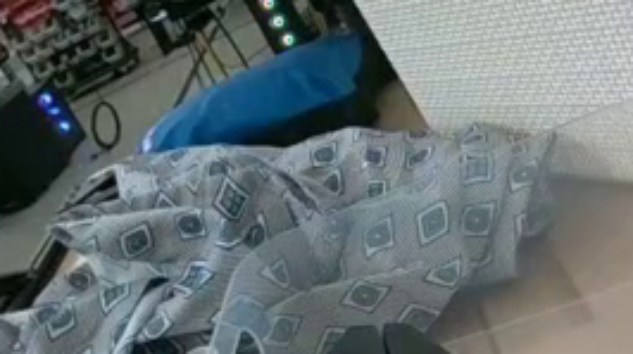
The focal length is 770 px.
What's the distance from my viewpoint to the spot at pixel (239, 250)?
I'd estimate 0.360m.

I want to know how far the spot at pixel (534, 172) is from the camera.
The spot at pixel (534, 172) sits about 0.390m away.

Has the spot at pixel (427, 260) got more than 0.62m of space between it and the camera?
No.

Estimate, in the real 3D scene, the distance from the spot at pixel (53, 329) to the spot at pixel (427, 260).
Roughly 0.193m.

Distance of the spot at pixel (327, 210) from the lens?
I'd say 0.392m.

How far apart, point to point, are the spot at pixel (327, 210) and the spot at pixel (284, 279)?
Approximately 0.047m.

